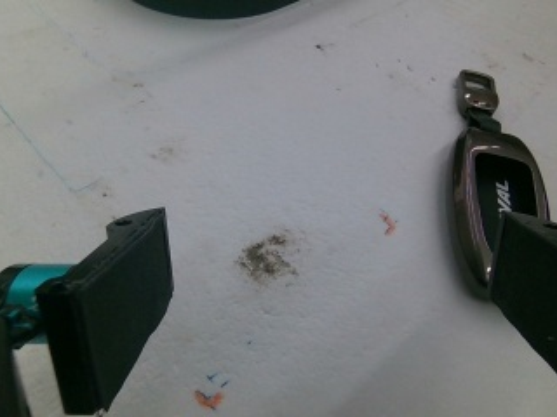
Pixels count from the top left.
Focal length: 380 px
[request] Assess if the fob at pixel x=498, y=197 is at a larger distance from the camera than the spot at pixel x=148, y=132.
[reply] nope
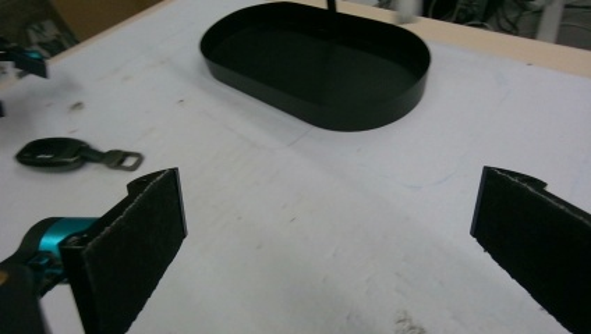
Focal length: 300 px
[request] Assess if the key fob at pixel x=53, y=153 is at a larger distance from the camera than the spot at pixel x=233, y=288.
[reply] yep
